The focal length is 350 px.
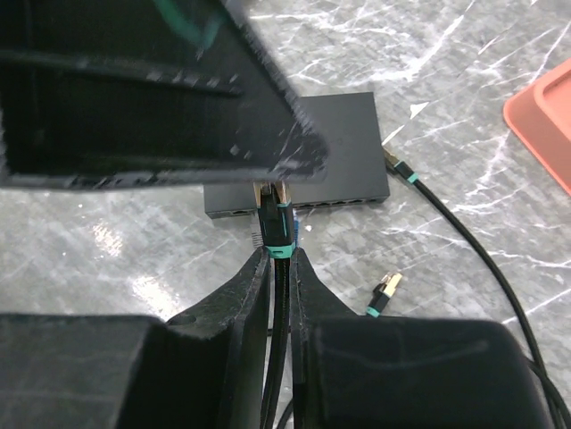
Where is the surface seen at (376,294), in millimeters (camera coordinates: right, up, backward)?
(71, -69, -297)

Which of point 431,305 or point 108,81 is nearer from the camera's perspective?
point 108,81

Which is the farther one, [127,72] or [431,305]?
[431,305]

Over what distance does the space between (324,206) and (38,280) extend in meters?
0.258

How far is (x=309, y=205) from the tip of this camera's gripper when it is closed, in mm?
159

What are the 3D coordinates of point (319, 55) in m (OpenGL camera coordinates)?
(0.028, 0.160, -0.357)

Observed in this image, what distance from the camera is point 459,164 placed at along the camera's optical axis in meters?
0.335

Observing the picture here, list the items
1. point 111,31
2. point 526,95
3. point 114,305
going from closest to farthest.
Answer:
point 111,31
point 114,305
point 526,95

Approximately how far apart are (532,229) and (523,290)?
2.29 inches

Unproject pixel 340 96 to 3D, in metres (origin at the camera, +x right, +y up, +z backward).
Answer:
(0.044, 0.106, -0.319)

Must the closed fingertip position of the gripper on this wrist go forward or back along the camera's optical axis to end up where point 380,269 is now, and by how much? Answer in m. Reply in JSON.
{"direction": "forward", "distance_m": 0.162}

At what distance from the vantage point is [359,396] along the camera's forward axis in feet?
0.096

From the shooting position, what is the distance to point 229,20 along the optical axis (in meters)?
0.081

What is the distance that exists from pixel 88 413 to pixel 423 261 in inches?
12.45

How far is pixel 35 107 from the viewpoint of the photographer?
69mm

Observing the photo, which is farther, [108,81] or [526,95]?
[526,95]

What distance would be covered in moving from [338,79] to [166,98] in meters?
0.300

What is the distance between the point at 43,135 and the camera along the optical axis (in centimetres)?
7.1

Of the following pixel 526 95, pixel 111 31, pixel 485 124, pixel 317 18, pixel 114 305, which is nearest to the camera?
pixel 111 31

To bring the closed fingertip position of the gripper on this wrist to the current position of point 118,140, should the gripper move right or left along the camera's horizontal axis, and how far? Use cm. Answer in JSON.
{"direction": "left", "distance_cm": 3.5}

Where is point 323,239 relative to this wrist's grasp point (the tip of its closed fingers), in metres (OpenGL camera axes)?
(0.033, -0.006, -0.167)

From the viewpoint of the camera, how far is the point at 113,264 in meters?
0.307

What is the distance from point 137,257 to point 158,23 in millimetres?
269

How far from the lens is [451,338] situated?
3.2cm

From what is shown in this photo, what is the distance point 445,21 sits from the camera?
14.57 inches

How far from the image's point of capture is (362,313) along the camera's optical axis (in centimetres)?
30.2

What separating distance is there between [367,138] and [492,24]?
0.209 metres
